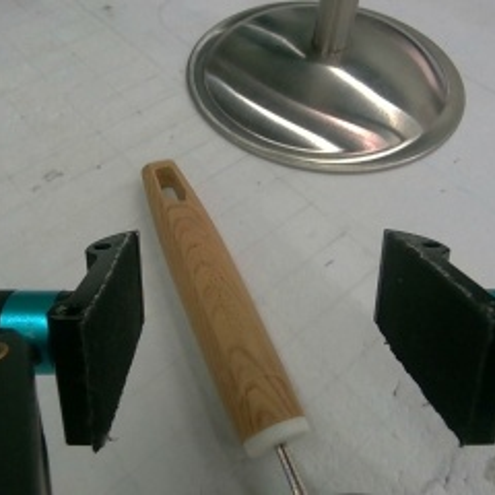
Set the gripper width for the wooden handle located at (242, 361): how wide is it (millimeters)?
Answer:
21
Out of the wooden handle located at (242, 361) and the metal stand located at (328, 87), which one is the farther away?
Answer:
metal stand
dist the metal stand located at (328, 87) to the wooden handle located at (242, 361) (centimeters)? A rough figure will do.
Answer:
15
